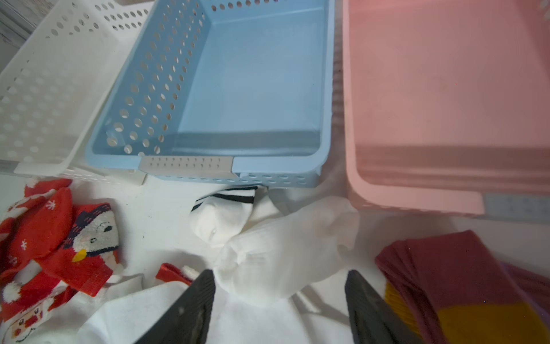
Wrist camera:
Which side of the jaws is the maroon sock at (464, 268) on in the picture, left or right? right
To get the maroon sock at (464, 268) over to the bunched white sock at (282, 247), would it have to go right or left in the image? left
